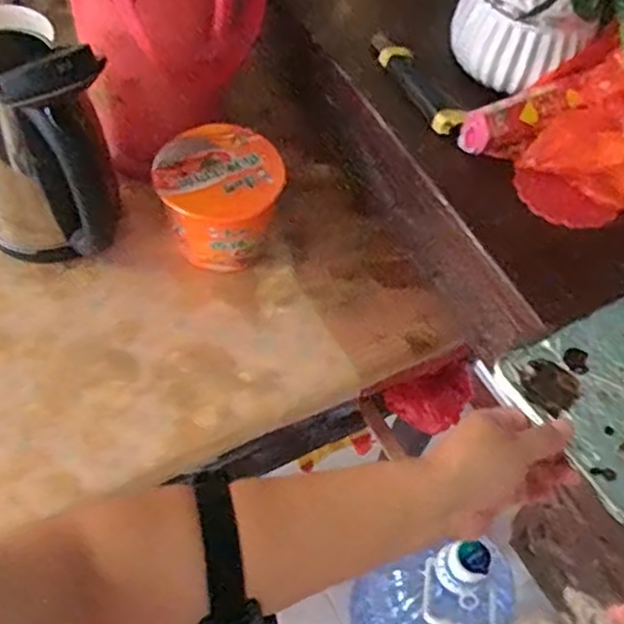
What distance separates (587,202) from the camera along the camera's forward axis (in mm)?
608

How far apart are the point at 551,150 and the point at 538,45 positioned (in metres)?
0.111

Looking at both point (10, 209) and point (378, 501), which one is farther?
point (10, 209)

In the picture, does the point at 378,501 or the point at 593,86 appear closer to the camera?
the point at 378,501

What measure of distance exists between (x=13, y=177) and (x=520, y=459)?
0.575 meters

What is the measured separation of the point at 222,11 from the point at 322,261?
0.281 metres

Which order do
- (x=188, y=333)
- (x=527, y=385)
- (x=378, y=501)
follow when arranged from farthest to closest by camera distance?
(x=188, y=333)
(x=527, y=385)
(x=378, y=501)

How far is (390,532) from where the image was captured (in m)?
0.393

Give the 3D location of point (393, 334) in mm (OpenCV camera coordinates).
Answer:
(87, 25, 746)

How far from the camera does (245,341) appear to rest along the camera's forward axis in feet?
2.355

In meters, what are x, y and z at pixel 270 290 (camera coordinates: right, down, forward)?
(-0.047, -0.022, 0.759)

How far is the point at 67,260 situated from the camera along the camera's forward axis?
75.8 cm

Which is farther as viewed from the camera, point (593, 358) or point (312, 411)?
point (312, 411)

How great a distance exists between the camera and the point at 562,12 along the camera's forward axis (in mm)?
618

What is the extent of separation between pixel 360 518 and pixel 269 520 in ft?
0.170

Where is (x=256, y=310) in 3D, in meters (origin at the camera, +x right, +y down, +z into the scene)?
(-0.061, -0.001, 0.739)

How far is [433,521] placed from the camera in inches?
15.87

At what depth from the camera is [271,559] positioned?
1.196ft

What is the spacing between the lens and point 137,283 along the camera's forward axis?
0.786m

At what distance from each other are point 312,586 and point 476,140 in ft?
1.343

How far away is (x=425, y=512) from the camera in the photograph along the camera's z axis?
39.6cm

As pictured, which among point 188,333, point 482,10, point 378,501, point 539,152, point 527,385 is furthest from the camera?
point 188,333

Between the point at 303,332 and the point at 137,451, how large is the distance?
21.1 centimetres
